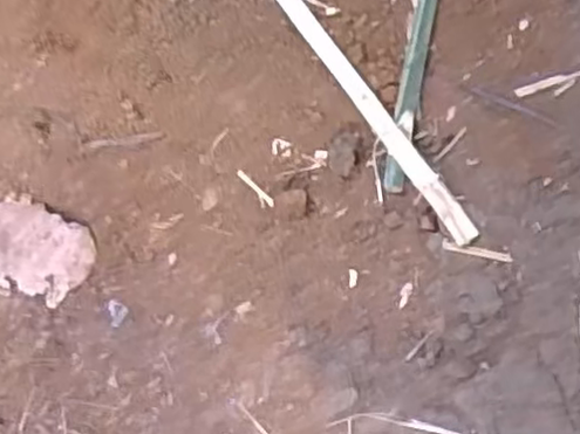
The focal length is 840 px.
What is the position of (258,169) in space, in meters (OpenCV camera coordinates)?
(-0.019, -0.032, 0.590)

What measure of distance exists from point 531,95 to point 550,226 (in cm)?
9.2

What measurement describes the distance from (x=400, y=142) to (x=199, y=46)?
0.504ft

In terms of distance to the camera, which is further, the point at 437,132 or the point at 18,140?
the point at 18,140

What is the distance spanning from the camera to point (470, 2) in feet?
1.844

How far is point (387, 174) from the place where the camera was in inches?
22.31

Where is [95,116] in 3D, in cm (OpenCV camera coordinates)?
(-12.6, -6.7, 61.0)

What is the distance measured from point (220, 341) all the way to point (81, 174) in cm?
15.0

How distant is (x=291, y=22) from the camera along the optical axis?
595 millimetres

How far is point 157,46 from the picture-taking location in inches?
23.96

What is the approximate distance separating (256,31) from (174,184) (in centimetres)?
11.9

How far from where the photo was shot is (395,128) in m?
0.566

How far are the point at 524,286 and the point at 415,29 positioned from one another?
0.188 m

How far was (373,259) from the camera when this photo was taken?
0.563 meters

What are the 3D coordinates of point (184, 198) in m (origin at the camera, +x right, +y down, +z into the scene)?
(-0.069, -0.012, 0.599)

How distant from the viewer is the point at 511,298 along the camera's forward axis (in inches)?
20.72

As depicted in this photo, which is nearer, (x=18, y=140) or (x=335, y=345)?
(x=335, y=345)

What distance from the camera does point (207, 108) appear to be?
59.9 centimetres

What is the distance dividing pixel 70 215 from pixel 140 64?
0.370 ft

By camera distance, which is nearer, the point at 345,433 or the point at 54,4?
the point at 345,433

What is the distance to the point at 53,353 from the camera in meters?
0.607
